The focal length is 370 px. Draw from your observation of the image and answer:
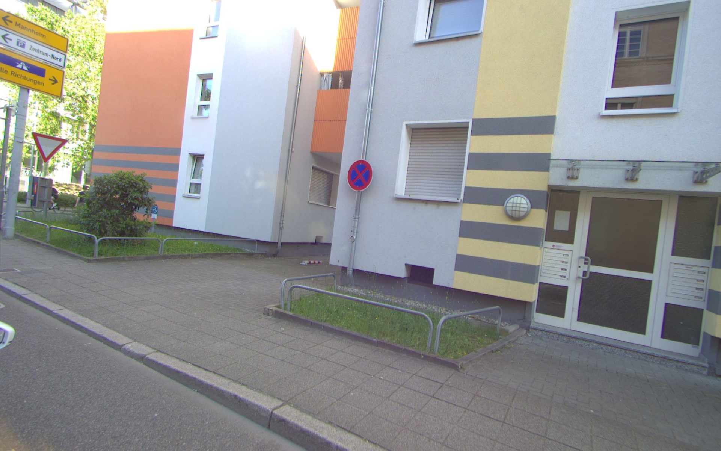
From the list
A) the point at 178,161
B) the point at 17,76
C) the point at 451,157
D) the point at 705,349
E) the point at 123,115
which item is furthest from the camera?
the point at 123,115

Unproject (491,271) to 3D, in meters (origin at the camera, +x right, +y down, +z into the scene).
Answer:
(2.09, 0.56, 6.01)

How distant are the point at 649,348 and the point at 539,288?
1.59 metres

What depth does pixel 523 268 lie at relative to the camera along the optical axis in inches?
227

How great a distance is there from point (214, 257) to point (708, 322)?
10.3m

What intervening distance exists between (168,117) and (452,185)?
12086 mm

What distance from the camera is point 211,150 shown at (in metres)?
13.0

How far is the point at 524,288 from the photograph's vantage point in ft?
18.9

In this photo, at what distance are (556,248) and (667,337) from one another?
185cm

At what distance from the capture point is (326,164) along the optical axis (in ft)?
46.9

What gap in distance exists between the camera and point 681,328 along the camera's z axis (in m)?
5.16

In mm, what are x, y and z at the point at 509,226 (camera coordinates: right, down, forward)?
(2353, -148, 5904)

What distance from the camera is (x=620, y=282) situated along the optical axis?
5522mm

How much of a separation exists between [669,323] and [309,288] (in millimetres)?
5945

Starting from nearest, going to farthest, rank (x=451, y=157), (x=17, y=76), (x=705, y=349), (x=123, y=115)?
(x=705, y=349) < (x=451, y=157) < (x=17, y=76) < (x=123, y=115)

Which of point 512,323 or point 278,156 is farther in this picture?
point 278,156

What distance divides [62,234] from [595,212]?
40.4ft

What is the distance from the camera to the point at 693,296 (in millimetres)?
5095

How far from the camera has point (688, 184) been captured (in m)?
4.90

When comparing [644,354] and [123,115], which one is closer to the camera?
[644,354]

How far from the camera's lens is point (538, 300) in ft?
19.9

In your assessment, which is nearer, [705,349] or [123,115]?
[705,349]

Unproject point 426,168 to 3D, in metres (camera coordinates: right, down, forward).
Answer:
(1.21, -1.21, 6.97)
